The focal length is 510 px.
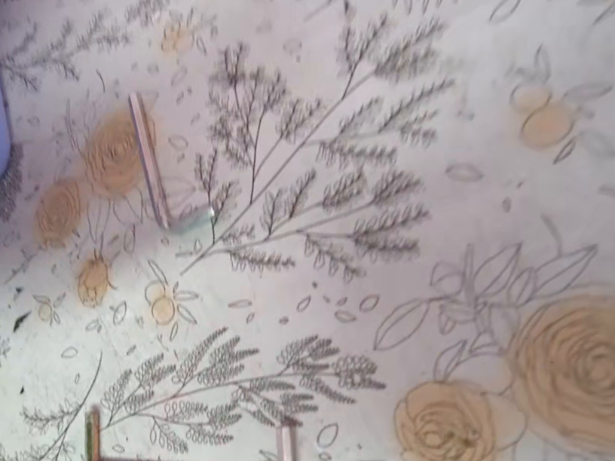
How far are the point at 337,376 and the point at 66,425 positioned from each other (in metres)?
0.12

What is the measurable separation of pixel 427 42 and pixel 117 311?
0.15 metres

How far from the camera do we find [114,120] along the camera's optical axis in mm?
218

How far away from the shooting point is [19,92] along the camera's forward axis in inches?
9.45

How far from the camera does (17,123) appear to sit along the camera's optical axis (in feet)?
0.78

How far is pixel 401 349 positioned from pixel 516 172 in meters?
0.06

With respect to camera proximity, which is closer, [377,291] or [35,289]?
[377,291]

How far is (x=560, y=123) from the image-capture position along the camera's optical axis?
16.8 cm

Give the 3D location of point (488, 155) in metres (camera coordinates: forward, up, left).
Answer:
(0.171, 0.021, -0.052)

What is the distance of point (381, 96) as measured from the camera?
0.18m

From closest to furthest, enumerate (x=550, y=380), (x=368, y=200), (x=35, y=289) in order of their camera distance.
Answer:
(x=550, y=380) < (x=368, y=200) < (x=35, y=289)

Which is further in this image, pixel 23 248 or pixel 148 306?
pixel 23 248

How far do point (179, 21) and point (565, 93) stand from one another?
145 millimetres

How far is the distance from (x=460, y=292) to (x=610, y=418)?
45 millimetres

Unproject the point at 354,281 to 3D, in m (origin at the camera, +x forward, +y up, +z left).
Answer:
(0.175, -0.016, -0.014)

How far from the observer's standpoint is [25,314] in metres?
0.21

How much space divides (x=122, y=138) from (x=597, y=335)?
180 millimetres

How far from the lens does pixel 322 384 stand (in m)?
0.17

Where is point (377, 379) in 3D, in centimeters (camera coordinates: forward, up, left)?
(16.7, -4.4, -2.0)

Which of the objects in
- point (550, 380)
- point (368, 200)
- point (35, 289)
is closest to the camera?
point (550, 380)

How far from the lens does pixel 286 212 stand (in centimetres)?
18.6

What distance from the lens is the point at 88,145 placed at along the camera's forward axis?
220mm

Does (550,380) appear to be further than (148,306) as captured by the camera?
No
